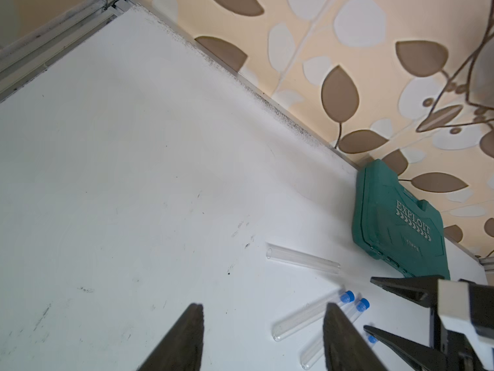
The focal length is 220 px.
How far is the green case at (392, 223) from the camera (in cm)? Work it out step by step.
Physical size: about 25.7 cm
Edge pixels: (356, 190), (449, 274)
Size in the image = sqrt((449 - 356)^2 + (274 - 190)^2) = 125 px
Depth = focal length * physical size / size in the image = 220 * 25.7 / 125 = 45.2 cm
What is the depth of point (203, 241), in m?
0.29
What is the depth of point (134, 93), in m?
0.31
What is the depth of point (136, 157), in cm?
28.2
